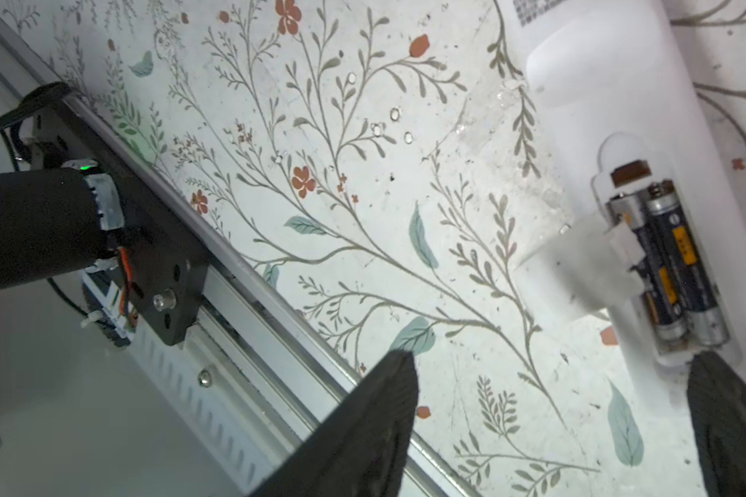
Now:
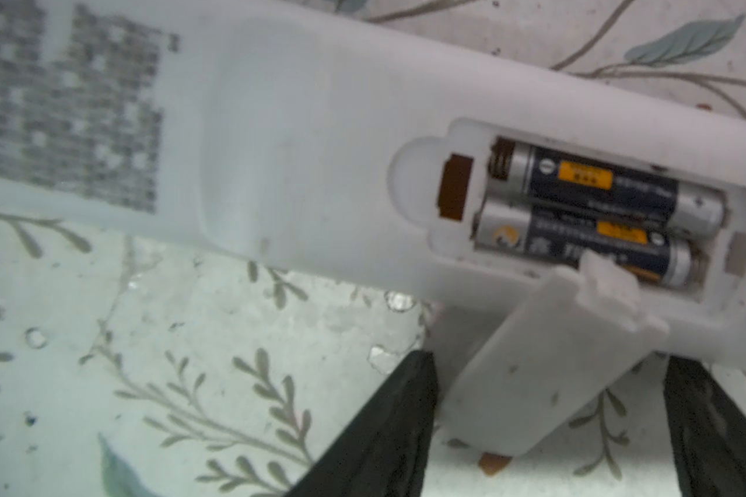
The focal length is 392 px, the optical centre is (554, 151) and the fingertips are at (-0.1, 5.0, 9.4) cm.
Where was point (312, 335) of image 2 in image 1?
[534, 200]
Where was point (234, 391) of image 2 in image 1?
[483, 212]
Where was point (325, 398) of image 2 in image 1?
[528, 240]
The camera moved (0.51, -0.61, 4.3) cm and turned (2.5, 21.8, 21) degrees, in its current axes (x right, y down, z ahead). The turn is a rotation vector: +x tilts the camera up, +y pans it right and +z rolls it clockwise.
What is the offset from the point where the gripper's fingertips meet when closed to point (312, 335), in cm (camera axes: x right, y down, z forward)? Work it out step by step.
Match in image 1: (534, 200)
Lens distortion: small
Without the rotation = (534, 200) rotated by (-2.5, -21.8, -21) degrees = (402, 256)
Parallax in x = 402 - 312 = 90 px
Pixels from centre = 402 - 554 = -152 px
Depth = (focal length * move right - pixels from centre * move ahead) / parallax = (392 * 0.51 - (-152) * 4.3) / 90 = (199.92 - (-653.6)) / 90 = 853.52 / 90 = 9.5 cm
Right of the camera ~ -5.9 cm
Down from the camera ~ 4.2 cm
Offset = (right, down, depth) - fingertips = (-5.9, 4.2, 9.5) - (-0.1, 5.0, 9.4) = (-5.8, -0.8, 0.1) cm
Is that point where the fingertips would close? no
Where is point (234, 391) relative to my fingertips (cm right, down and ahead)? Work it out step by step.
Match in image 1: (483, 212)
Lens distortion: small
Without the rotation = (483, 212) rotated by (-2.5, -21.8, -21) degrees = (347, 295)
Parallax in x = 347 - 234 = 113 px
Pixels from centre = 347 - 554 = -207 px
Depth = (focal length * move right - pixels from centre * move ahead) / parallax = (392 * 0.51 - (-207) * 4.3) / 113 = (199.92 - (-890.1)) / 113 = 1090.02 / 113 = 9.6 cm
Right of the camera ~ -7.9 cm
Down from the camera ~ 5.6 cm
Offset = (right, down, depth) - fingertips = (-7.9, 5.6, 9.6) - (-0.1, 5.0, 9.4) = (-7.8, 0.6, 0.2) cm
Is that point where the fingertips would close? no
